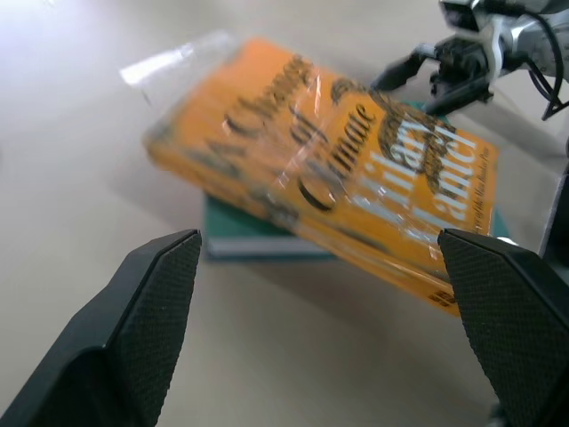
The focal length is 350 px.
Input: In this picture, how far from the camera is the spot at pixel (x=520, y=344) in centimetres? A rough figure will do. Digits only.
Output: 7
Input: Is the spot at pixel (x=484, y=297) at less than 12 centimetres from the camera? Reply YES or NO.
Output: YES.
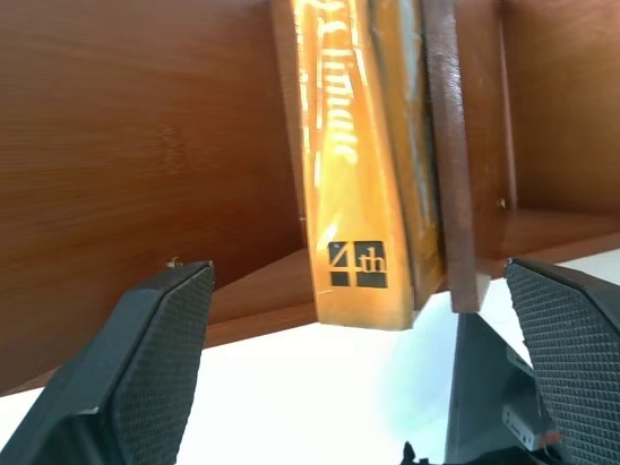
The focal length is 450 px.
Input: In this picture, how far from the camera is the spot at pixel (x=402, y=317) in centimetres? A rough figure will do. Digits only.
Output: 11
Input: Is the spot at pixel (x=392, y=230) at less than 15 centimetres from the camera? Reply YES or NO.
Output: YES.
